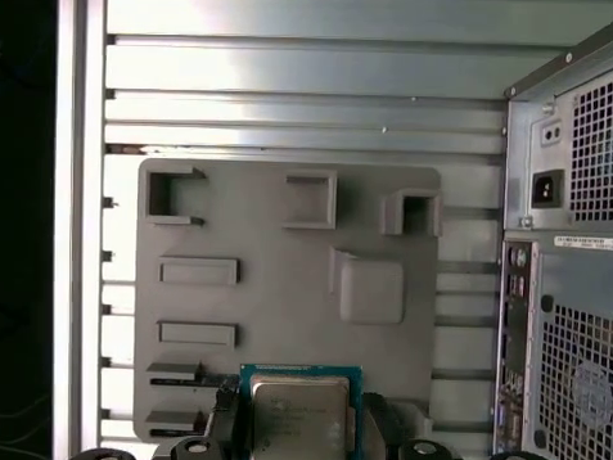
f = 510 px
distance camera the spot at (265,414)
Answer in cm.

15.2

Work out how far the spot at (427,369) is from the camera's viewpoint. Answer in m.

0.371

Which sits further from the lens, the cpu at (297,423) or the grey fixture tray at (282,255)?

grey fixture tray

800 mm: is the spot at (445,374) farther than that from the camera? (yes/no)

no

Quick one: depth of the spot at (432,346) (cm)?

37.2

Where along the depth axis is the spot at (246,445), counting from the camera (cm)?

15.2

